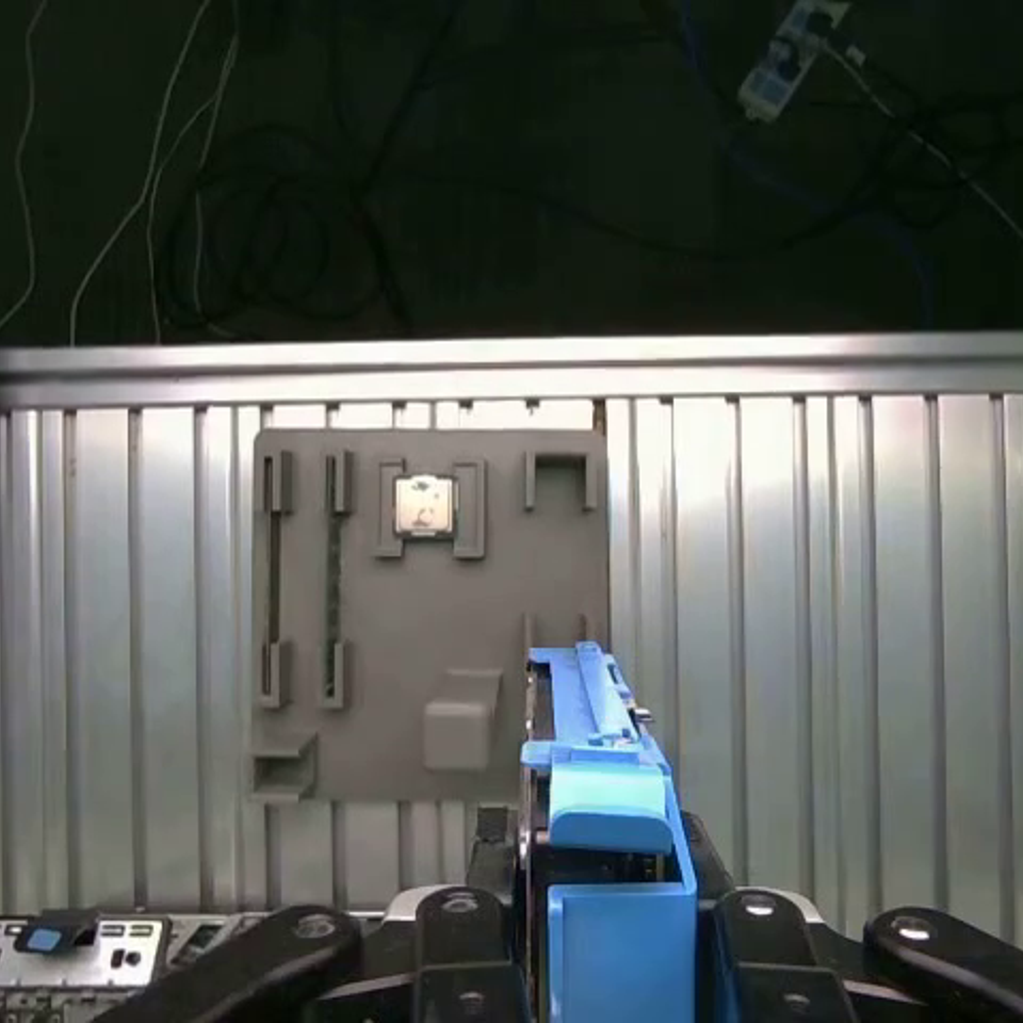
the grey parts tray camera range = 49.1 cm
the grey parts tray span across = 20.5 cm
